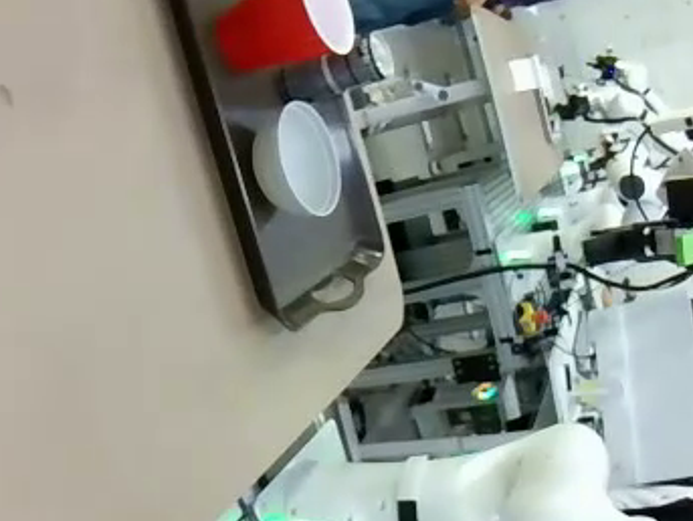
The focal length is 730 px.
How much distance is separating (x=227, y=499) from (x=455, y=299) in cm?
150.2

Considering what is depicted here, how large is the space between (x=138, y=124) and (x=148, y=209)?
0.238ft

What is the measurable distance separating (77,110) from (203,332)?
209 mm

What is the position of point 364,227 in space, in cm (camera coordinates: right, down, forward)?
(2.2, -4.0, 86.6)

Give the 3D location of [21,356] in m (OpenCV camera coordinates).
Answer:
(-0.206, 0.060, 0.431)

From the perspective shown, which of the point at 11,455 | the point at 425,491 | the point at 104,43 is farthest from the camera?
the point at 425,491

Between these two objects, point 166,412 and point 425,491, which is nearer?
point 166,412

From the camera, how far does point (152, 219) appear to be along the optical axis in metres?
0.575

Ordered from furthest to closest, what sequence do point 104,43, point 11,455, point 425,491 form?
point 425,491
point 104,43
point 11,455

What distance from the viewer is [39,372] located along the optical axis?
1.445 feet

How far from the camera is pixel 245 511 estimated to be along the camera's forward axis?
0.804m

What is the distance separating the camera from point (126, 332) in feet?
1.709

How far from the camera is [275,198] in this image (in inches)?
27.47

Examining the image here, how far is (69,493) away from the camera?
43.9 cm

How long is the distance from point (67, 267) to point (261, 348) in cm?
23.1

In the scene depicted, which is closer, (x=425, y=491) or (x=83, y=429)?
(x=83, y=429)

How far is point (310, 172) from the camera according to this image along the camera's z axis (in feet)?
2.399

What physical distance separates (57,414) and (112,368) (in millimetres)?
63

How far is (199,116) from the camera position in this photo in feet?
2.158

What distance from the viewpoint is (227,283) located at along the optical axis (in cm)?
64.0

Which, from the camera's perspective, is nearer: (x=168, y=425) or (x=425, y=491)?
(x=168, y=425)

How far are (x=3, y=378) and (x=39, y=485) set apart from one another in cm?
7.2

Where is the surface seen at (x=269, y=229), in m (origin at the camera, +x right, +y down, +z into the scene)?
(-0.072, -0.030, 0.692)
